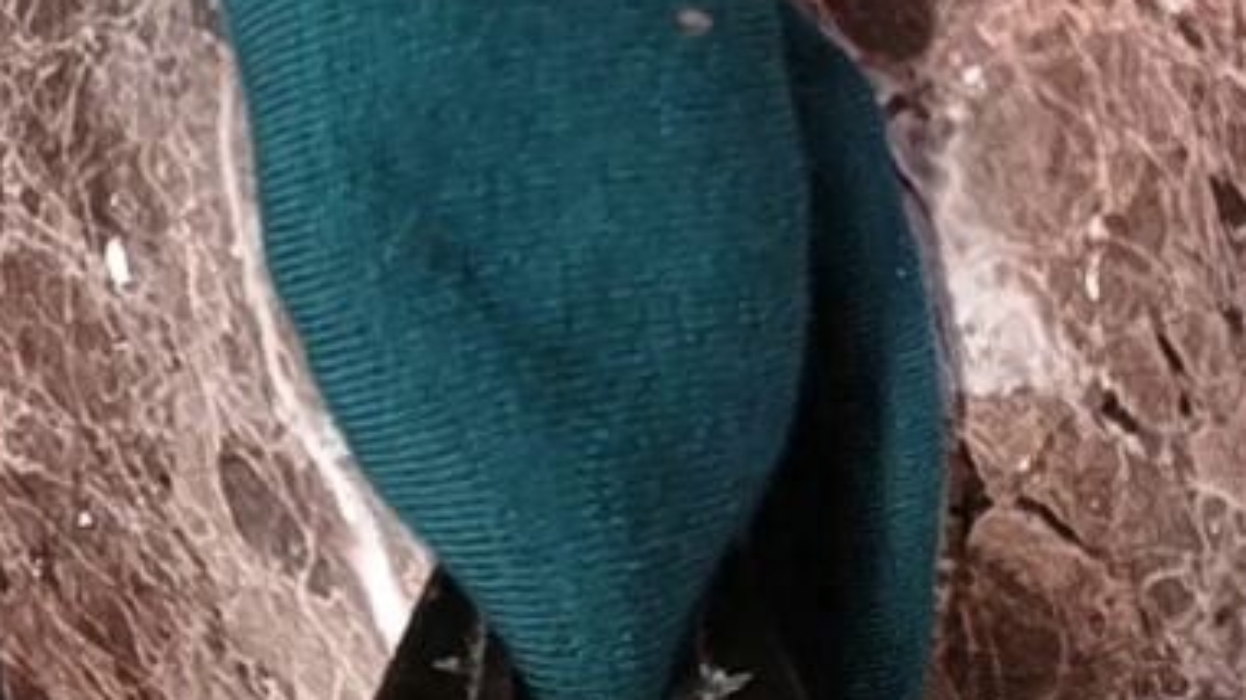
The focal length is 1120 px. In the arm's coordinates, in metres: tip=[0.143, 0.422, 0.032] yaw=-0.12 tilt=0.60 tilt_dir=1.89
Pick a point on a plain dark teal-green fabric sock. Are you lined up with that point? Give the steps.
Plain dark teal-green fabric sock: pixel (596, 266)
Spot straight below the gripper: (590, 595)
Gap right in the picture ≈ 0.004 m
Gap up in the picture ≈ 0.027 m
Picture right, in the arm's axes = (cos(yaw), sin(yaw)) = (cos(-0.12), sin(-0.12)) = (0.993, -0.120)
Picture up, in the arm's axes = (-sin(yaw), cos(yaw)) = (0.120, 0.993)
Move = gap right · picture right + gap up · picture up = 0.004 · (0.993, -0.120) + 0.027 · (0.120, 0.993) = (0.007, 0.026) m
Target = tip + move = (0.143, 0.422) + (0.007, 0.026) = (0.150, 0.448) m
Length of the move = √(0.007² + 0.026²) = 0.027 m
Lined up (within 0.02 m)? 0.027 ≥ 0.02, so no
